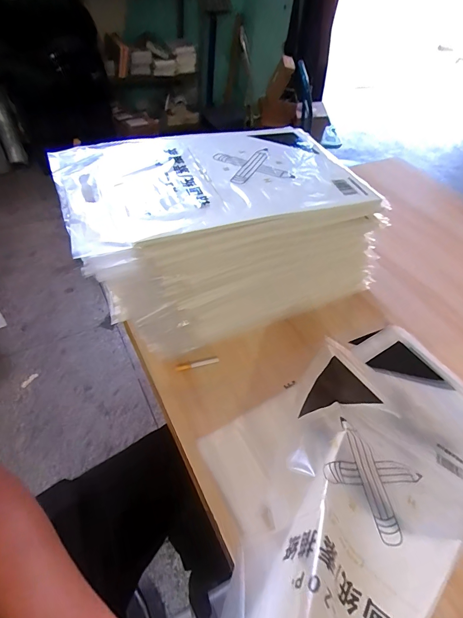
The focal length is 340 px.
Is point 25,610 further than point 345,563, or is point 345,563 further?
point 345,563

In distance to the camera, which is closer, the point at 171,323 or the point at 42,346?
the point at 171,323

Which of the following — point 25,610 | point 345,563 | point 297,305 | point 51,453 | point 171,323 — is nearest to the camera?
point 25,610

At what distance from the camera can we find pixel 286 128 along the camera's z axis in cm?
72.8

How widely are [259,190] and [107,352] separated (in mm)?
1166

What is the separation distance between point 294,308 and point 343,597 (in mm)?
460

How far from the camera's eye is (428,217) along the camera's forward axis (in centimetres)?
92.8

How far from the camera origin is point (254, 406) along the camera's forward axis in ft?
2.024

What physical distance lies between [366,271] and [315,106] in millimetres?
2292

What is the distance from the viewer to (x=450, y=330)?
73.6cm

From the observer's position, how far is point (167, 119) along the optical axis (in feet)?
7.851

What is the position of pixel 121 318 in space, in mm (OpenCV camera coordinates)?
(-164, 15, 508)

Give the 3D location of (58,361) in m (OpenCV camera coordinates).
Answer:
(-0.758, 0.230, 1.482)

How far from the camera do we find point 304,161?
62.1 cm

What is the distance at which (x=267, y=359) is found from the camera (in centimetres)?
66.3

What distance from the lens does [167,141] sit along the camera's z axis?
2.097ft

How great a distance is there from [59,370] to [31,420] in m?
0.231

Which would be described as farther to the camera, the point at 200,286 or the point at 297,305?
the point at 297,305

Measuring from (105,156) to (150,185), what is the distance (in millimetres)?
142

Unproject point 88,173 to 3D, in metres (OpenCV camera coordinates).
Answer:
(-0.238, -0.224, 0.563)

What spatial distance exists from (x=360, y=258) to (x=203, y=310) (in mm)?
336

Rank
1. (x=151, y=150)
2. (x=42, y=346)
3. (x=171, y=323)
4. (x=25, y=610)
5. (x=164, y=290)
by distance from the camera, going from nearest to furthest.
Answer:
(x=25, y=610)
(x=164, y=290)
(x=171, y=323)
(x=151, y=150)
(x=42, y=346)

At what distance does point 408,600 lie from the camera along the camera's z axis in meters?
0.338
